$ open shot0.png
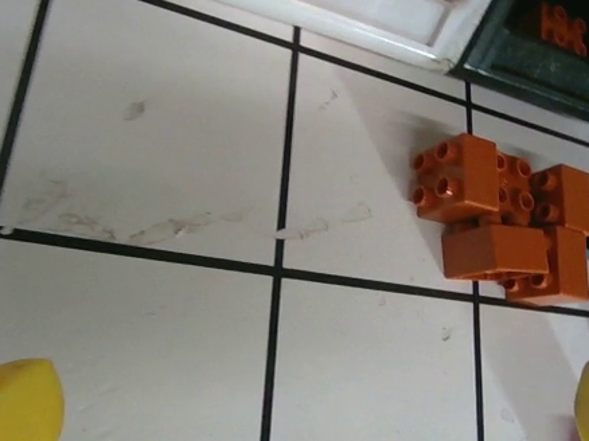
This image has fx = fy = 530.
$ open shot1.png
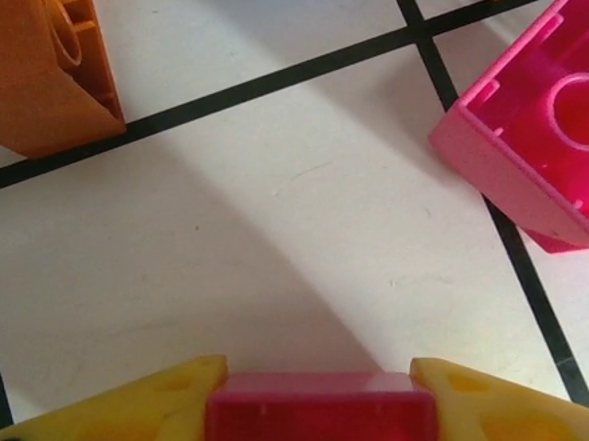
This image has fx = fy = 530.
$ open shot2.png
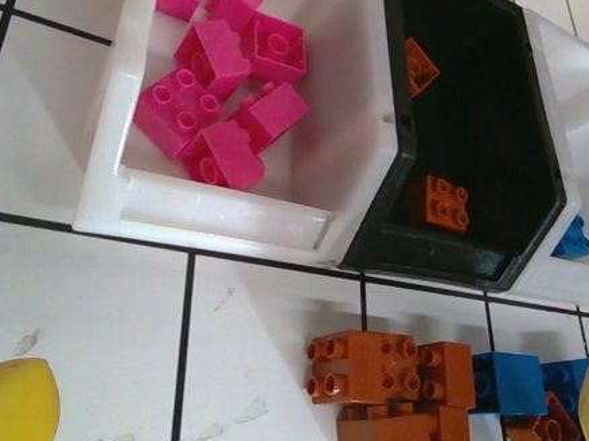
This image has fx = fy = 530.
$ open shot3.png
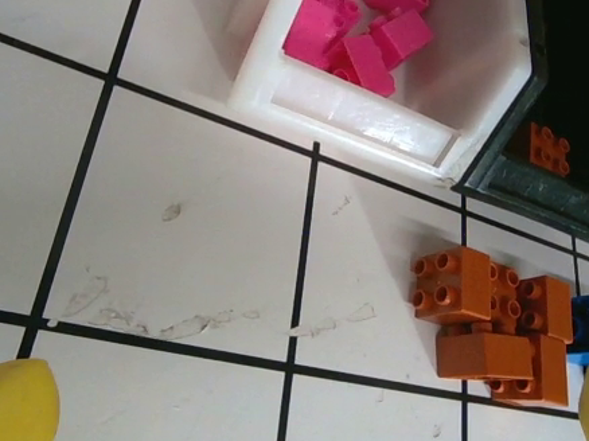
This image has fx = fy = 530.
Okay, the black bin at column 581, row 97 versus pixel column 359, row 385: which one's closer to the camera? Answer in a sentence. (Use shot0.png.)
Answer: The nearer to the camera, of the black bin at column 581, row 97 and pixel column 359, row 385, is pixel column 359, row 385.
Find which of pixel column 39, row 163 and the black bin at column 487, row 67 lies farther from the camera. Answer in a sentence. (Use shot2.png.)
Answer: Between pixel column 39, row 163 and the black bin at column 487, row 67, the one lying at greater depth is the black bin at column 487, row 67.
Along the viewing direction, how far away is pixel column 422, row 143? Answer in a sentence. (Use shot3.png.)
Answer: The z-distance from the camera to pixel column 422, row 143 is 244 mm.
